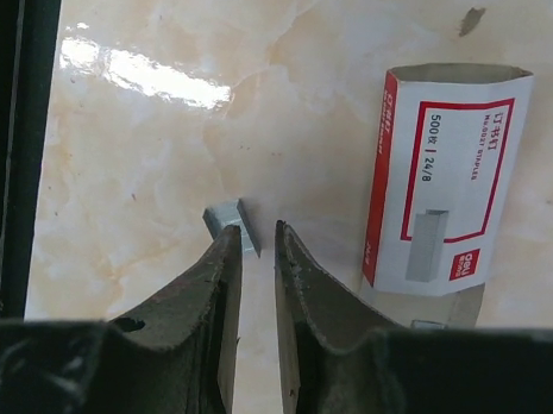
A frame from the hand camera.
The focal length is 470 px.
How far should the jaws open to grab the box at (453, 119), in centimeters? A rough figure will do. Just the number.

4

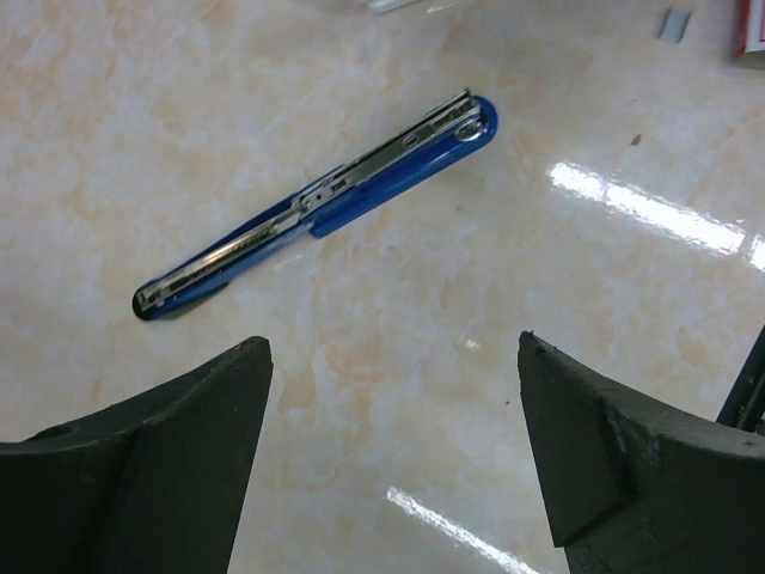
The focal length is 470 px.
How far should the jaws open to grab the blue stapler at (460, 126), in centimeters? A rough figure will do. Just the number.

4

